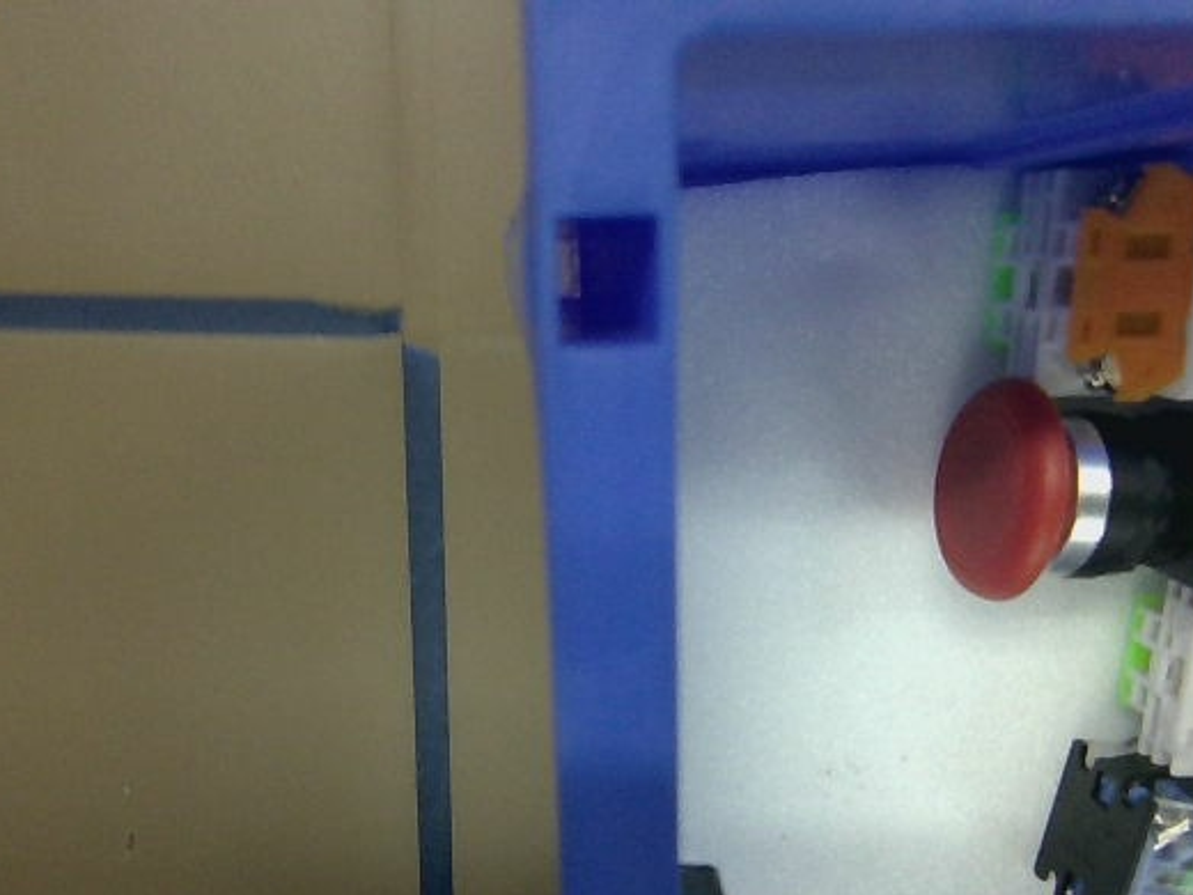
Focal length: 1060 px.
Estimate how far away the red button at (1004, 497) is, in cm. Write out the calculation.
Real span ≈ 5.2 cm
Edges: (1004, 382), (1004, 597)
Span in the image = 597 − 382 = 215 px
Distance from the camera = focal length × real span / span in the image = 1060 × 5.2 / 215 = 25.6 cm
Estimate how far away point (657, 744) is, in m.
0.10
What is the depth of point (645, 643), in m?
0.10
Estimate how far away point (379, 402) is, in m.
0.29
